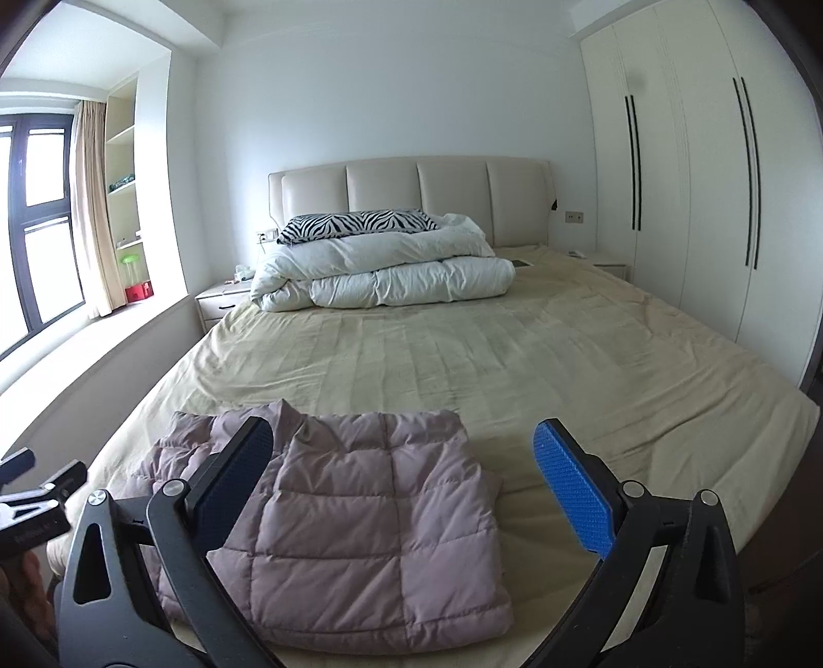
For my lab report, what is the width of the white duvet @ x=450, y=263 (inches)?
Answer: The width across the white duvet @ x=450, y=263 works out to 8.3 inches.
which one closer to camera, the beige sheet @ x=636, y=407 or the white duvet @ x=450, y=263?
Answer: Comparing the beige sheet @ x=636, y=407 with the white duvet @ x=450, y=263, the nearer to the camera is the beige sheet.
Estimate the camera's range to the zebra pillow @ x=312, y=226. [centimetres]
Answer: Relative to the camera, the zebra pillow @ x=312, y=226 sits at a depth of 93.8 centimetres.
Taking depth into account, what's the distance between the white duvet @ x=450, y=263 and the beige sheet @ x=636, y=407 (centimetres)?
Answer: The straight-line distance between the white duvet @ x=450, y=263 and the beige sheet @ x=636, y=407 is 65.3 centimetres.
